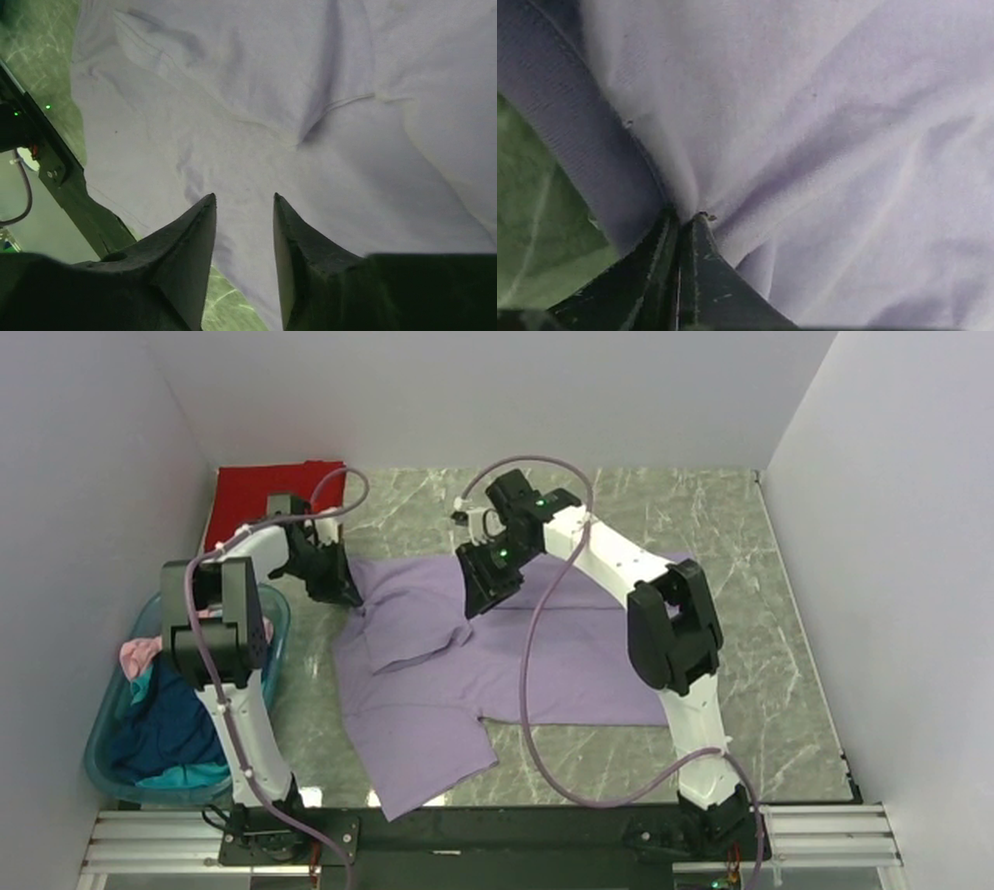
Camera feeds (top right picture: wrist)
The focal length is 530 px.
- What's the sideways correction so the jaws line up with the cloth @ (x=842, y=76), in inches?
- right 1.8in
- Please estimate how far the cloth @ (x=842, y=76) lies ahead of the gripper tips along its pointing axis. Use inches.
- ~1.5in
